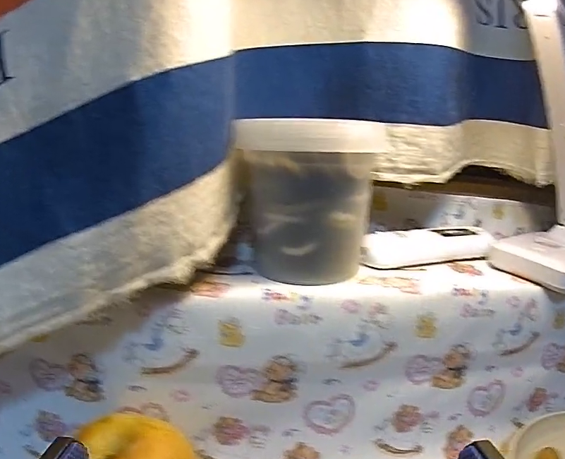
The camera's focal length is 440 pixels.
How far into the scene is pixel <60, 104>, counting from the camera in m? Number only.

0.201

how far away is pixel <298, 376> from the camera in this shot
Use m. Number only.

0.276

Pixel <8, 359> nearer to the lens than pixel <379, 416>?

Yes.

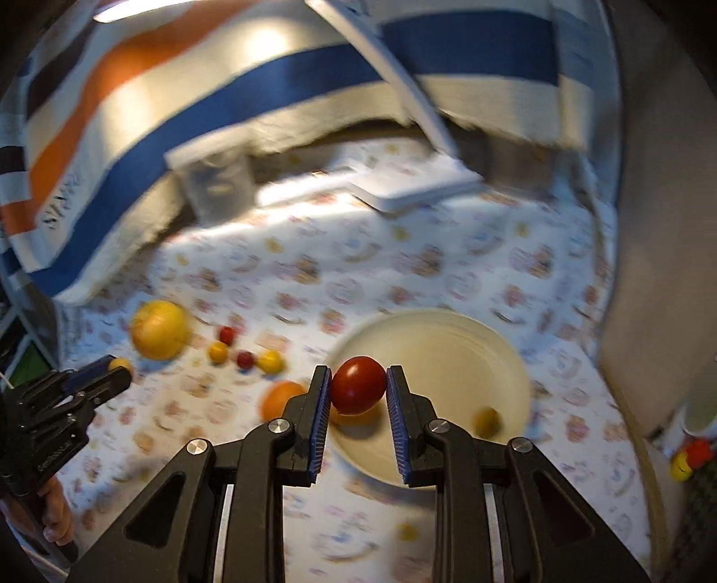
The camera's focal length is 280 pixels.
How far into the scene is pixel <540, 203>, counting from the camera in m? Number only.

0.231

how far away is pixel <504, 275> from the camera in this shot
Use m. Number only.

0.266

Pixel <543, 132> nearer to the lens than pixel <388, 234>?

Yes.

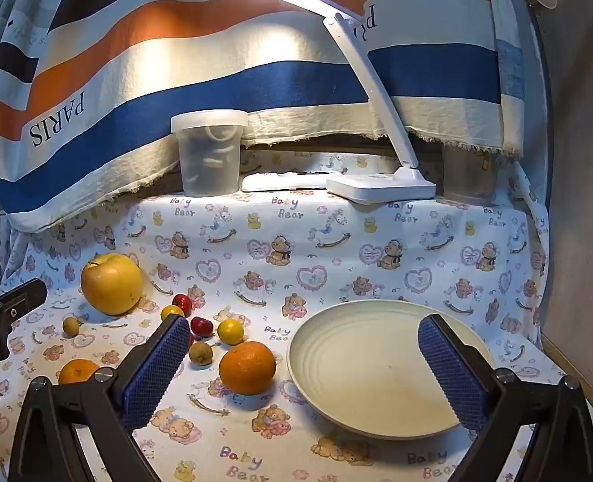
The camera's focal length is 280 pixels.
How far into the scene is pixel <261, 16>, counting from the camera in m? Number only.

0.274

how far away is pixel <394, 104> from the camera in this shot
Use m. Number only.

0.284

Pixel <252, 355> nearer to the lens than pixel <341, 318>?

Yes.

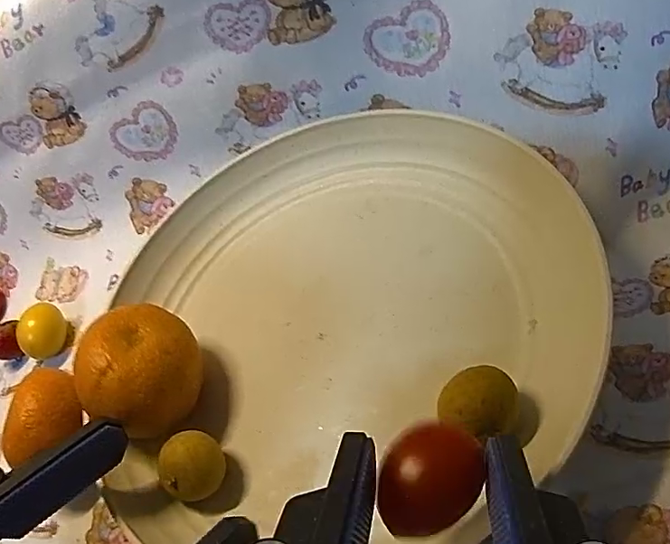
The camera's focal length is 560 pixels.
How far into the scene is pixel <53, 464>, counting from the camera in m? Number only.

0.148

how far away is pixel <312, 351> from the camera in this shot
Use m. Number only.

0.196

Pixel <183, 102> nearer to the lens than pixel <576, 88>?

No.

